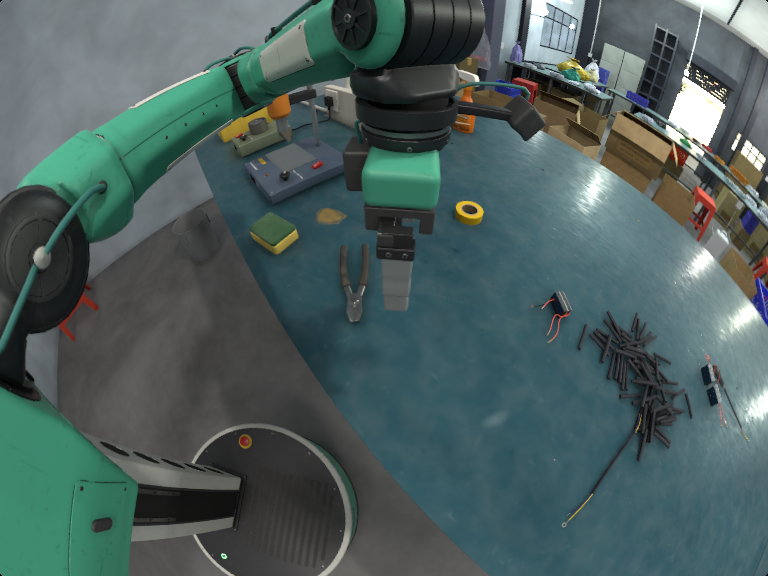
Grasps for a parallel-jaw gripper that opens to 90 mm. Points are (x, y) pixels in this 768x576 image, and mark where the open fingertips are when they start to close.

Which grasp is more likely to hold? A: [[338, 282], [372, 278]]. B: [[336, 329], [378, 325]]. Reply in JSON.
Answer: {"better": "A", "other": "off_balance"}

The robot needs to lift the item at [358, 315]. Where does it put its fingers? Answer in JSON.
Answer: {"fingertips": [[335, 283], [374, 280]]}

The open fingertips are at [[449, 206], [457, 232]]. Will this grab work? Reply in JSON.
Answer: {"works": false, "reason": "slips"}

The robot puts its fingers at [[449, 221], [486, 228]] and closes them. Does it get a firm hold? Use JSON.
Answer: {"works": false, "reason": "slips"}

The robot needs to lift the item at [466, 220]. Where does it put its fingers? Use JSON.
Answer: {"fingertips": [[451, 210], [486, 219]]}

